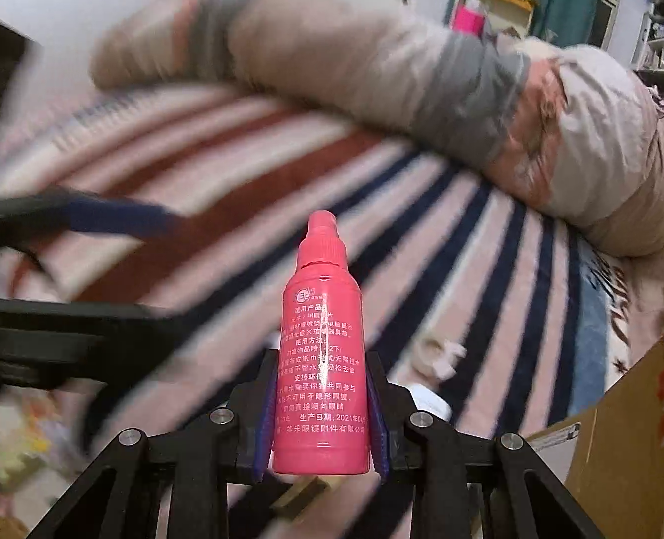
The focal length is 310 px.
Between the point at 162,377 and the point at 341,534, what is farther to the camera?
the point at 162,377

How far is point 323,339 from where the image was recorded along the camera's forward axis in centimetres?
9.1

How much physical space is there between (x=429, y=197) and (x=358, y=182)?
10.4 cm

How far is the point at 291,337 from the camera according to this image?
0.318 ft

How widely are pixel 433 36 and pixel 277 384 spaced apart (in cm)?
57.8

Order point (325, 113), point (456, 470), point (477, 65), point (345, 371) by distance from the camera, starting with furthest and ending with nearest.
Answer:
point (325, 113) → point (477, 65) → point (345, 371) → point (456, 470)

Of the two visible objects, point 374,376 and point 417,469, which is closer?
point 417,469

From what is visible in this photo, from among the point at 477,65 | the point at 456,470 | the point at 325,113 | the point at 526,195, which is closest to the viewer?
the point at 456,470

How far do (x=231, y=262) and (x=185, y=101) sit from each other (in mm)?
467

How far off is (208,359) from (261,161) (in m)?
0.284

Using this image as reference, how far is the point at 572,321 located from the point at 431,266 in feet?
0.732

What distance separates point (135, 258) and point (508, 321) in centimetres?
38.9

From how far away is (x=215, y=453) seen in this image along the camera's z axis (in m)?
0.059

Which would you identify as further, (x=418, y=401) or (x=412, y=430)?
(x=418, y=401)

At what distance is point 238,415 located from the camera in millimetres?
74

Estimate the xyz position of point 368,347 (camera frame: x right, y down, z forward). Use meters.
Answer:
(0.030, 0.064, 0.244)

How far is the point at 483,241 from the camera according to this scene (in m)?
0.373

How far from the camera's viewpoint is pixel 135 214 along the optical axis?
0.400 feet

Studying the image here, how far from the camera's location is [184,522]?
0.037 metres

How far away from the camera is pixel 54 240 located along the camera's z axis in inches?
9.69

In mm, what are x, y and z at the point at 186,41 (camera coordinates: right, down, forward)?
(-317, -522, 490)

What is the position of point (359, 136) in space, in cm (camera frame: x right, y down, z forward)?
(5.0, -23.3, 50.1)

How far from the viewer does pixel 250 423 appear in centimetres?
7.2
